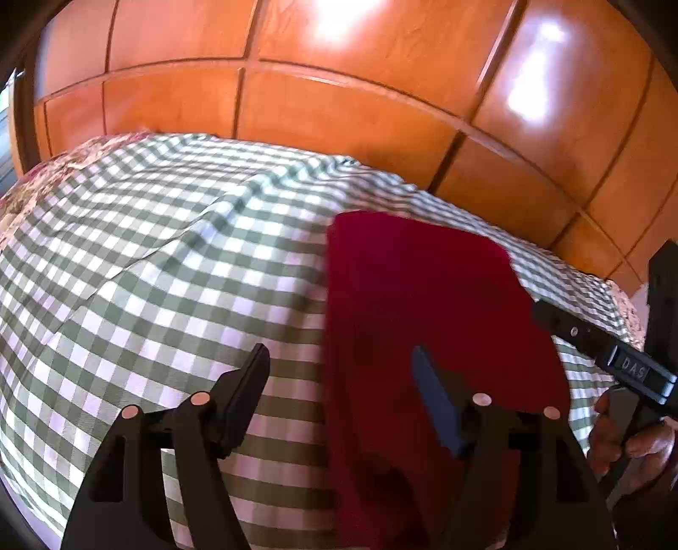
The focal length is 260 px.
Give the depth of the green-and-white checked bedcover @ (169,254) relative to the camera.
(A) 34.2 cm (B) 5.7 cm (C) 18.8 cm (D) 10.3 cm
C
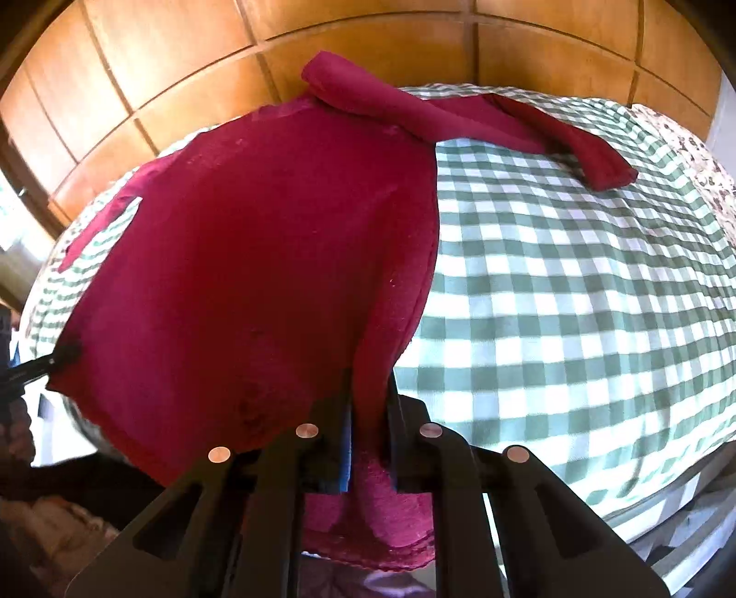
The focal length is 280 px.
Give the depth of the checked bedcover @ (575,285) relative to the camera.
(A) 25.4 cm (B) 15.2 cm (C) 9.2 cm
B
